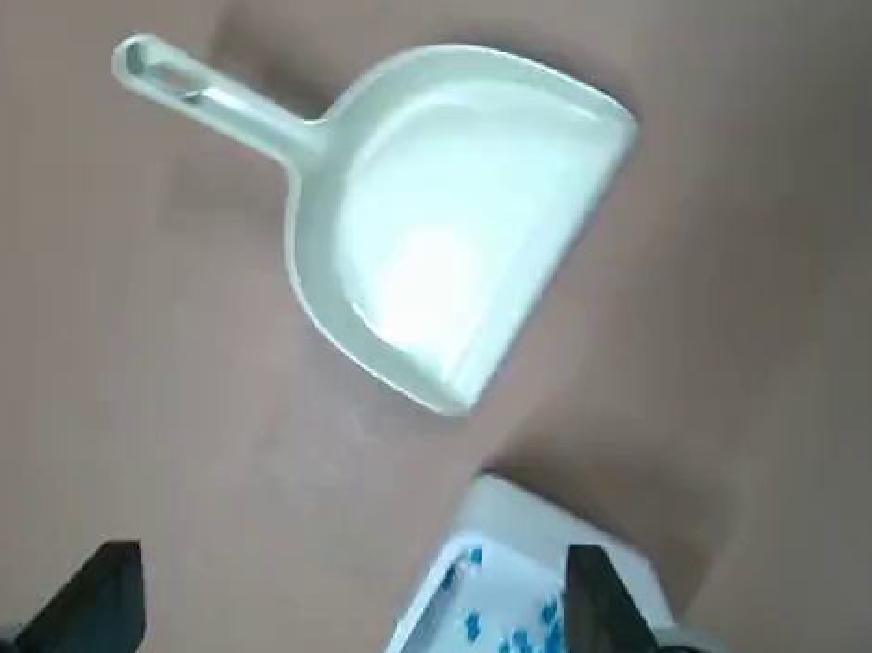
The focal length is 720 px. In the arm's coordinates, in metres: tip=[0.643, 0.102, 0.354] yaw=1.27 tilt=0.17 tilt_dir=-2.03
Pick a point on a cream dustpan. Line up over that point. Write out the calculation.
Cream dustpan: pixel (429, 247)
Going straight down, the gripper lands at: (476, 343)
Error right in the image ≈ -0.032 m
Error up in the image ≈ 0.066 m
Image right, in the arm's axes = (cos(yaw), sin(yaw)) = (cos(1.27), sin(1.27)) = (0.296, 0.955)
Image up, in the arm's axes = (-sin(yaw), cos(yaw)) = (-0.955, 0.296)
Move = error right × image right + error up × image up = -0.032 × (0.296, 0.955) + 0.066 × (-0.955, 0.296) = (-0.073, -0.011) m
Goal = tip + move = (0.643, 0.102) + (-0.073, -0.011) = (0.570, 0.091) m
Distance to move = √((-0.073)² + (-0.011)²) = 0.074 m
Lined up to begin with (within 0.02 m)? 0.074 ≥ 0.02, so no
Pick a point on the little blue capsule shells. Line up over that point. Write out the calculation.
Little blue capsule shells: pixel (525, 642)
Going straight down, the gripper lands at: (476, 343)
Error right in the image ≈ 0.037 m
Error up in the image ≈ -0.220 m
Image right, in the arm's axes = (cos(yaw), sin(yaw)) = (cos(1.27), sin(1.27)) = (0.296, 0.955)
Image up, in the arm's axes = (-sin(yaw), cos(yaw)) = (-0.955, 0.296)
Move = error right × image right + error up × image up = 0.037 × (0.296, 0.955) + (-0.220) × (-0.955, 0.296) = (0.221, -0.030) m
Goal = tip + move = (0.643, 0.102) + (0.221, -0.030) = (0.864, 0.072) m
Distance to move = √(0.221² + (-0.030)²) = 0.223 m
Lined up to begin with (within 0.02 m)? 0.223 ≥ 0.02, so no
